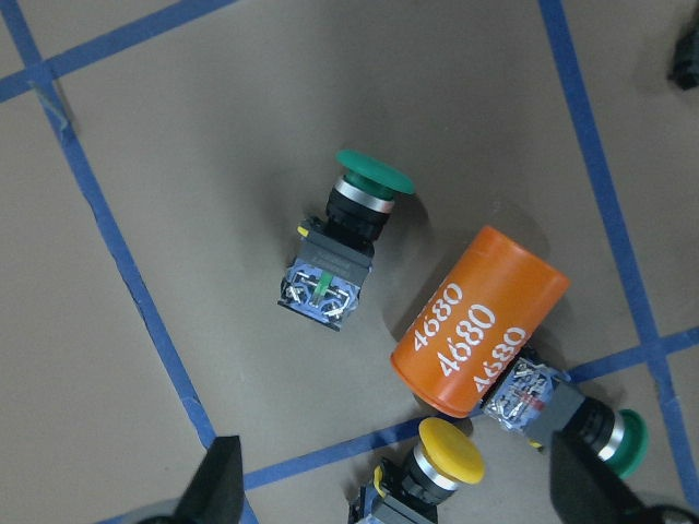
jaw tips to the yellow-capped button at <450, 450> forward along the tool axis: 0.085 m
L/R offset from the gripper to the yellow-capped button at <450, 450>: Right by 0.035 m
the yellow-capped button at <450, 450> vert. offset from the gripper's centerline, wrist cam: Down by 0.044 m
